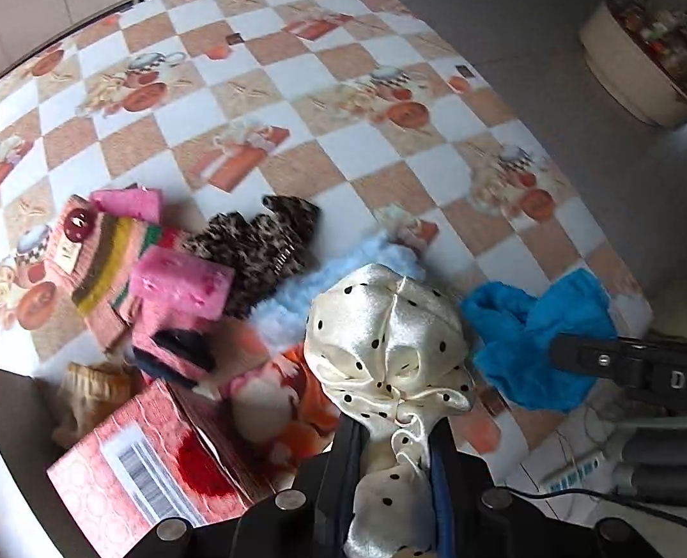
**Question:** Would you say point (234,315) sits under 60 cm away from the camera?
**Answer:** Yep.

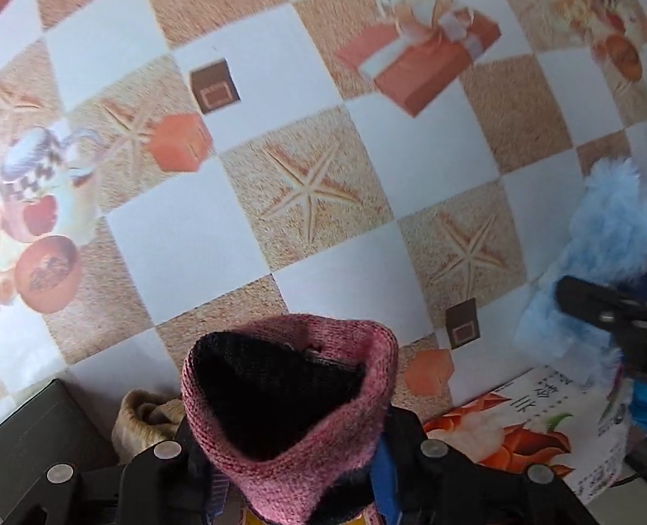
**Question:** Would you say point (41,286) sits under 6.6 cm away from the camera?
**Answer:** Nope.

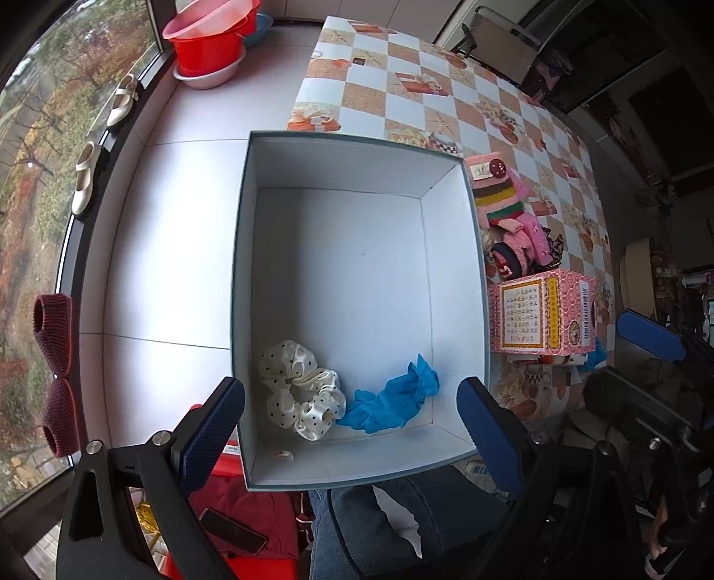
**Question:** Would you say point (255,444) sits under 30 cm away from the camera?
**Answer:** Yep.

